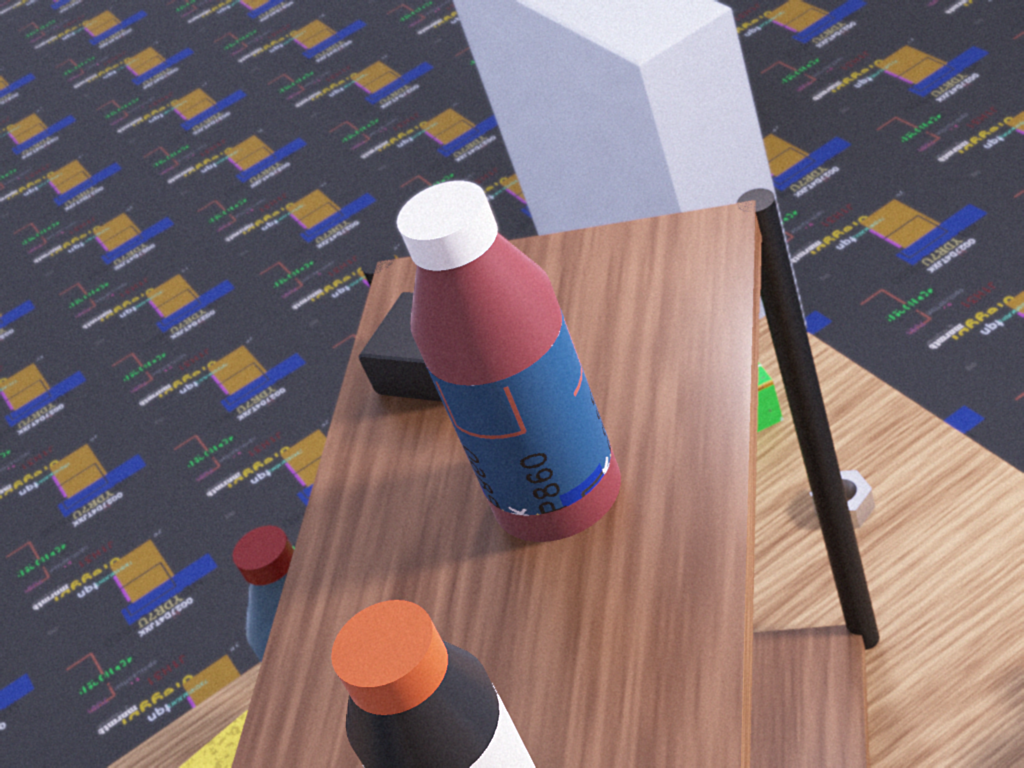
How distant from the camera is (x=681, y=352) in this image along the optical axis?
645 mm

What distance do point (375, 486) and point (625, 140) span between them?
1547 mm

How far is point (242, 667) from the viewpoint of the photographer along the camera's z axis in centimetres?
219.1

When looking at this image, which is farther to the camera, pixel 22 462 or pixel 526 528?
pixel 22 462

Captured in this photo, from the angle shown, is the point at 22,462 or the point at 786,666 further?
the point at 22,462

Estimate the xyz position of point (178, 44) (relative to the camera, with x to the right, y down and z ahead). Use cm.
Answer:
(-76.7, -78.1, 367.9)

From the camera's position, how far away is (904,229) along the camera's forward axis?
244.4cm

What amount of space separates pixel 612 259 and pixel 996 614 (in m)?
0.345

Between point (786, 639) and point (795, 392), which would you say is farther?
point (786, 639)

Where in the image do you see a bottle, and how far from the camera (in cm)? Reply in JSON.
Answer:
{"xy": [419, 696], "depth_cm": 44.2}

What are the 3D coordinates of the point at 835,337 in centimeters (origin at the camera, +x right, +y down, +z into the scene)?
(46.8, -6.7, 231.6)

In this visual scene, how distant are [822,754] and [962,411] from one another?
54.25 inches

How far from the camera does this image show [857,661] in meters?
0.877

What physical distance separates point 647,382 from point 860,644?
318mm

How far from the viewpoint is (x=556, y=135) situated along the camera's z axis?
233.9 centimetres

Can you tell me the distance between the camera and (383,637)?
1.467 feet

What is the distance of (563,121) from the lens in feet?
7.490

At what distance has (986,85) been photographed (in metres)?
2.647
